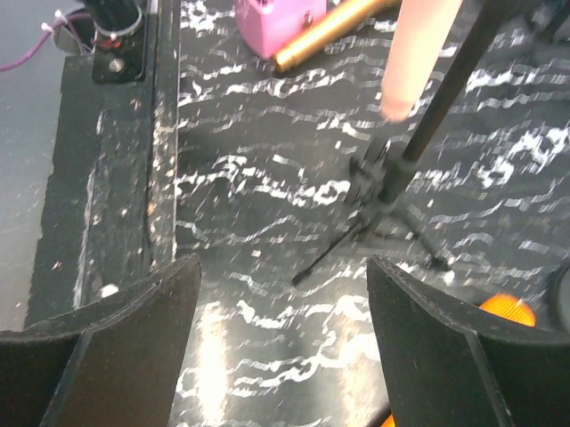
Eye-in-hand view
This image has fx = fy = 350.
1. How far do I need to slide sideways to line up with the tripod stand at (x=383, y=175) (mm)? A rough figure will do.
Right 71 mm
2. What's the forward offset of the tripod stand from the fingertips along the tool axis (mm)? A rough figure will do.
About 102 mm
3. Gripper pointing at the golden-brown microphone with under 30 mm of offset from its axis?
No
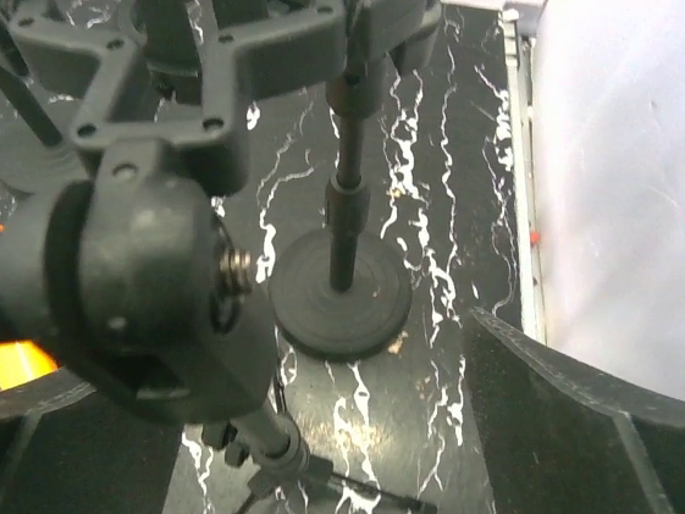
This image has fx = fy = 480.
4. How far do I need to slide sideways to line up with the stand at (x=341, y=300) (mm)? A rough figure will do.
Right 6 mm
5. What's the forward offset of the stand at (x=341, y=300) from the fingertips along the tool axis (mm)? A rough figure will do.
About 125 mm
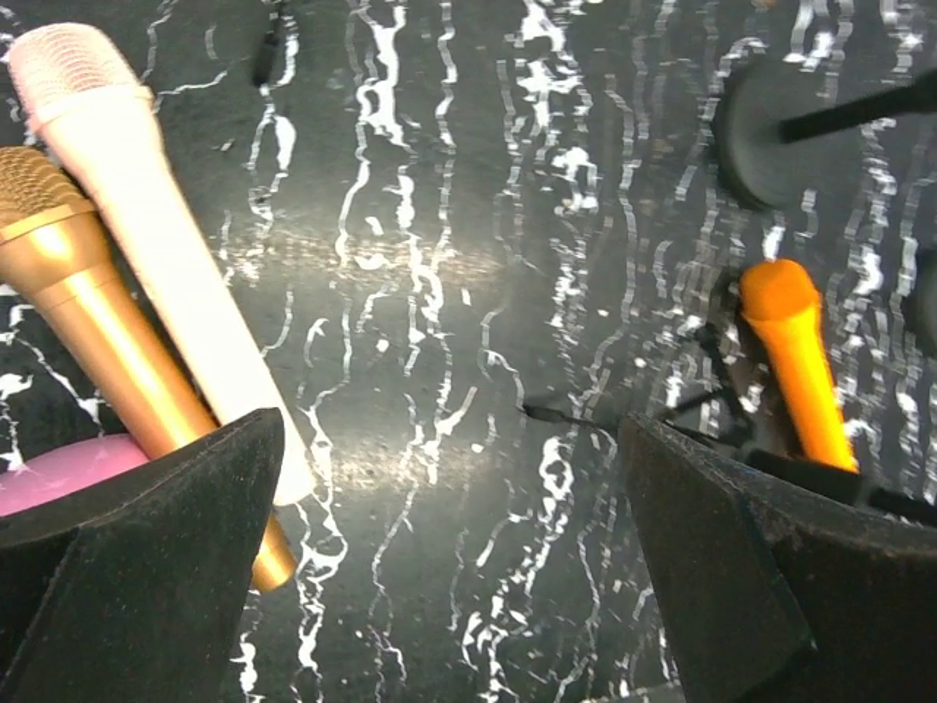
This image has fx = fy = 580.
6. How far do I need to slide sideways to line up with the orange microphone at (x=779, y=293) (mm)? A rough figure will do.
Right 229 mm
7. What's the forward offset of the golden-brown microphone at (x=56, y=262) from the fingertips along the tool axis (mm)? A rough figure will do.
About 95 mm
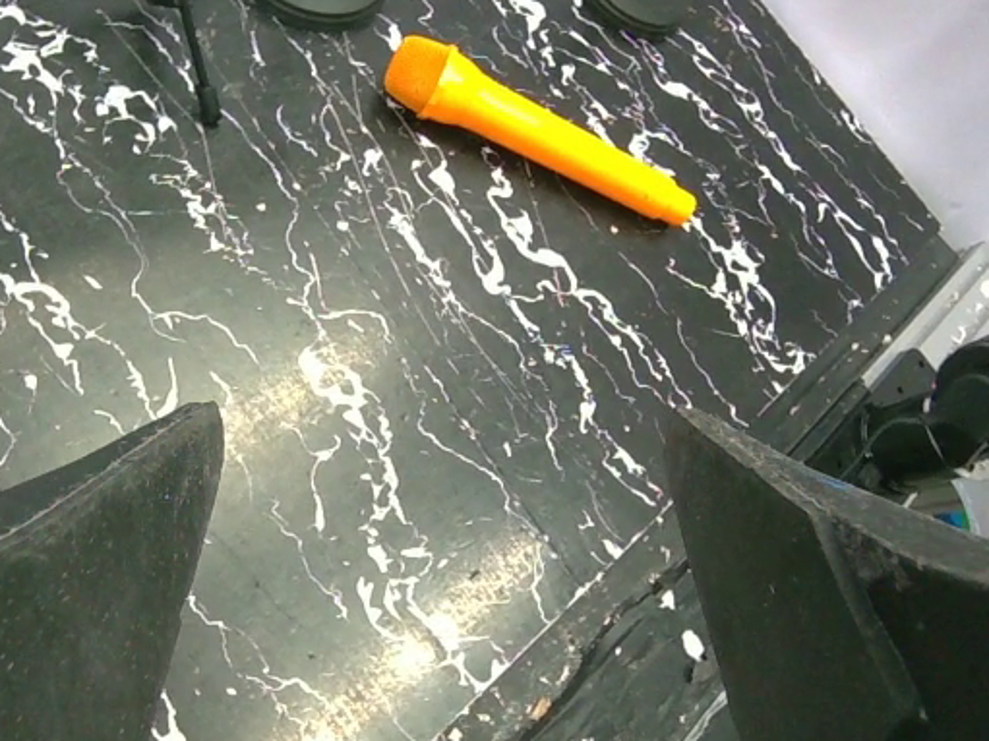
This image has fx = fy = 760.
8. How far do I need to slide sideways to line up with the orange microphone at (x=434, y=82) (mm)? A rough figure will do.
Left 10 mm
9. What's the forward offset of the orange microphone from the fingertips along the tool axis (mm)? A rough figure will do.
About 338 mm
